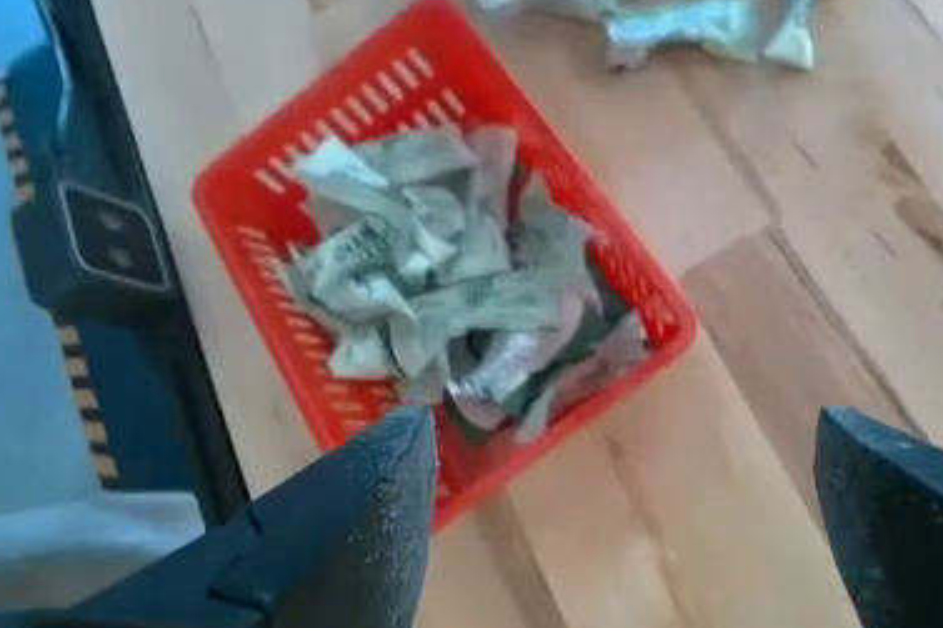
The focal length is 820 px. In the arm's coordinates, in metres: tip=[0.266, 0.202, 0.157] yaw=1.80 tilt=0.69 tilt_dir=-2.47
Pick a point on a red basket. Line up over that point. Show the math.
Red basket: at (421, 78)
Spot straight below the gripper: (765, 476)
Error right in the picture: about -0.110 m
Error up in the picture: about 0.142 m
Picture right, in the arm's axes = (cos(yaw), sin(yaw)) = (cos(1.80), sin(1.80)) = (-0.227, 0.974)
Picture up, in the arm's axes = (-sin(yaw), cos(yaw)) = (-0.974, -0.227)
Move = error right * picture right + error up * picture up = -0.110 * (-0.227, 0.974) + 0.142 * (-0.974, -0.227) = (-0.113, -0.139) m
Goal = tip + move = (0.266, 0.202) + (-0.113, -0.139) = (0.153, 0.063) m
Distance to move = sqrt((-0.113)^2 + (-0.139)^2) = 0.179 m
Lined up already (within 0.02 m)? 0.179 >= 0.02, so no
